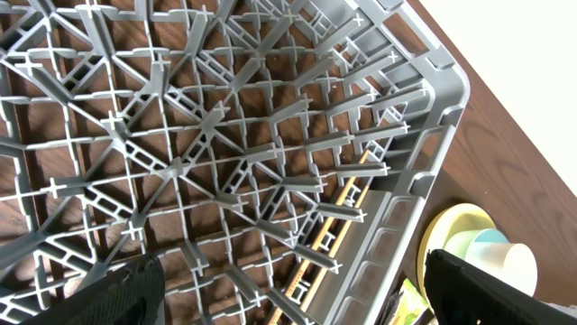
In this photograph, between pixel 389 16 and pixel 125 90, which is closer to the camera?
pixel 125 90

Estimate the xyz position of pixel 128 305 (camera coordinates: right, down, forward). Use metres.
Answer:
(-0.044, 0.039, 0.079)

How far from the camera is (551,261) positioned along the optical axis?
1.900 feet

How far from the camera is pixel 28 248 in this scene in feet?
0.732

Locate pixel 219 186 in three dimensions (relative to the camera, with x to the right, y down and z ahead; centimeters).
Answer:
(-7.4, 2.4, 30.4)

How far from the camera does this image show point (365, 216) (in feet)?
1.137

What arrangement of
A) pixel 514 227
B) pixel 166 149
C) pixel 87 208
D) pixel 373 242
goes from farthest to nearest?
pixel 514 227 > pixel 373 242 > pixel 166 149 > pixel 87 208

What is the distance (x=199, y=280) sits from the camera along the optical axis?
288mm

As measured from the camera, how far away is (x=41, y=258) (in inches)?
9.43

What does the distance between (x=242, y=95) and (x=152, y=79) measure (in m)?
0.106

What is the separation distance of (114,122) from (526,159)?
0.686m

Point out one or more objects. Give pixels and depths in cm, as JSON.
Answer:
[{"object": "green-and-orange snack wrapper", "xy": [410, 302], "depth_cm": 39.5}, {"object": "yellow plate", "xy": [448, 228], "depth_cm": 42.4}, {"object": "grey dishwasher rack", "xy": [424, 171], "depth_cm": 31.6}, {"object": "light blue bowl", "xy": [492, 236], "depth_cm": 40.6}, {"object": "small white cup", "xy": [512, 269], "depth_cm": 37.1}]

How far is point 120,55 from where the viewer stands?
0.268 metres

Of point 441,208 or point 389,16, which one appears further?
point 441,208

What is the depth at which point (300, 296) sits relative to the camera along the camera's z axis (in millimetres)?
329

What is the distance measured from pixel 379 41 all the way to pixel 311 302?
32.2cm

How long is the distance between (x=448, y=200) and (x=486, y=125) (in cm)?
17.2

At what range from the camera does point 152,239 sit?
0.917 ft
